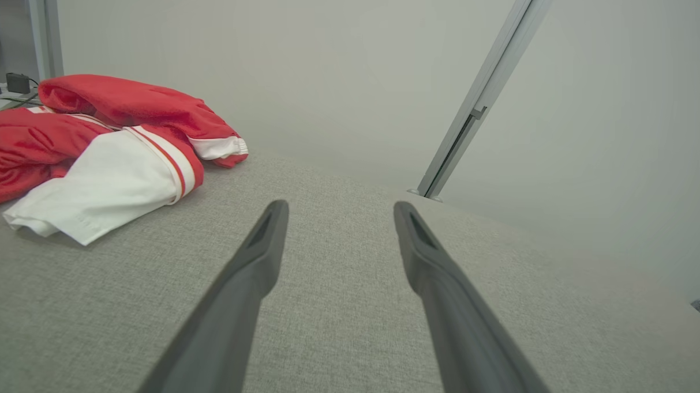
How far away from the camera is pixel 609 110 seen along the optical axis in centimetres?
64.8

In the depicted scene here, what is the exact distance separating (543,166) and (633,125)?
0.729ft

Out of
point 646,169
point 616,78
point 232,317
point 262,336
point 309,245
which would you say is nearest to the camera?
point 232,317

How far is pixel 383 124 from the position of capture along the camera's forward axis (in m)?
0.704

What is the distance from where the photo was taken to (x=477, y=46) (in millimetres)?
604

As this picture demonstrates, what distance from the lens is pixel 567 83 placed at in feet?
2.057

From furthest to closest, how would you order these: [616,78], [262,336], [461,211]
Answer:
[616,78] > [461,211] > [262,336]

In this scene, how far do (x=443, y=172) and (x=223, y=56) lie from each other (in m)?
0.622

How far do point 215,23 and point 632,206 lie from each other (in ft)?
3.900

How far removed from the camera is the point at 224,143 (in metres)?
0.336

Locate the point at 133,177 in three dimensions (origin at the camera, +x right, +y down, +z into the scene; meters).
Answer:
(-0.185, -0.017, 0.237)

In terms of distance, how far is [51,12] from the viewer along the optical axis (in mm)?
607

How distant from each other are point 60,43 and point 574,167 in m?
1.345

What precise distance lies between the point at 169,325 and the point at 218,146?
209mm

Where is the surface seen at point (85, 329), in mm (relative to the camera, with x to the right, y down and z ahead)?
(-160, 81, 165)

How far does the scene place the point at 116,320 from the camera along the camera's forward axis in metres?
0.175

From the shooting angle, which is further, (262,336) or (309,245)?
(309,245)

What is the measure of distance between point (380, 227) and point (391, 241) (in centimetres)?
2.5

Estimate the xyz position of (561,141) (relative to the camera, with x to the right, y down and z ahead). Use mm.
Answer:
(533, -139, 695)

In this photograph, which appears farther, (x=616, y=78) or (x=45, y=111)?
(x=616, y=78)

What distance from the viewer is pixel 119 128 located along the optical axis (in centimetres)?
29.2

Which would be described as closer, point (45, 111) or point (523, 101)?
point (45, 111)

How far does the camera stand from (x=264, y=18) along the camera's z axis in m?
0.600
